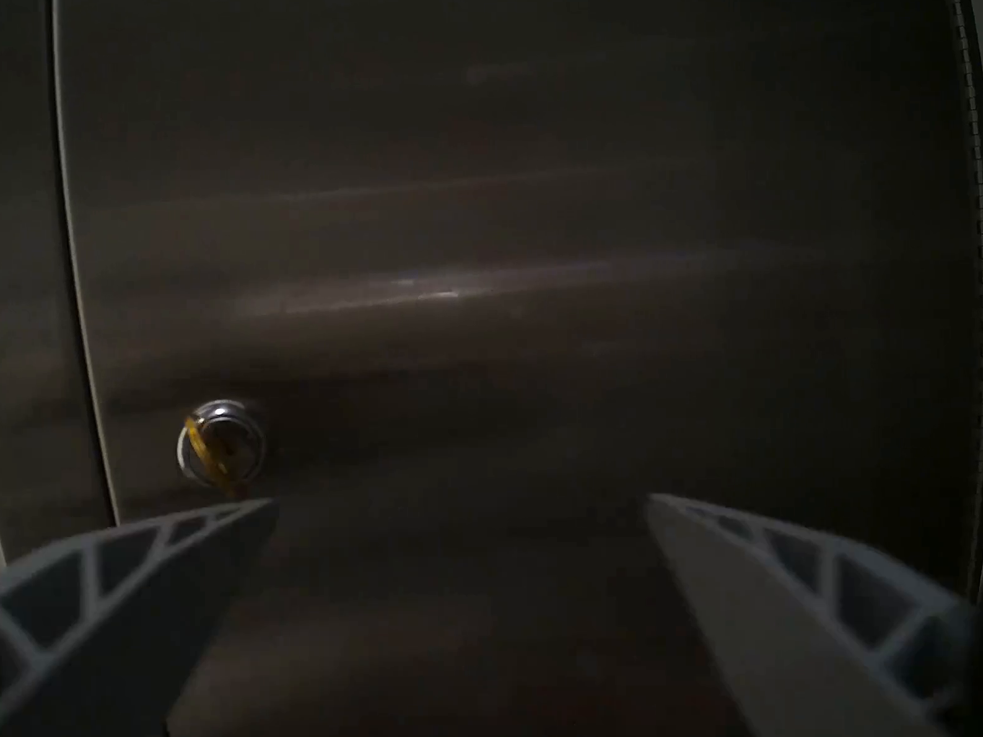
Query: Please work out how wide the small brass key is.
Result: My estimate is 20 mm.
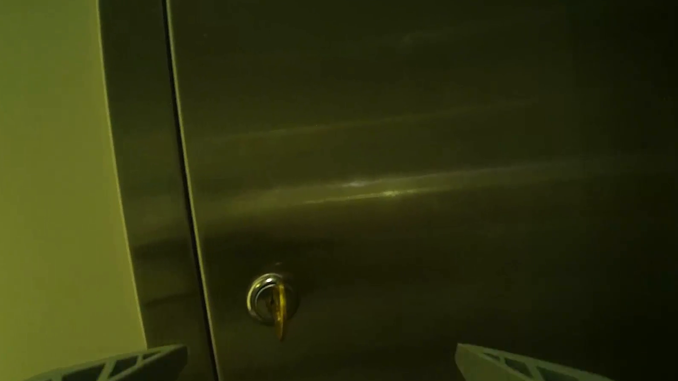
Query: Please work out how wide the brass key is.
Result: My estimate is 21 mm.
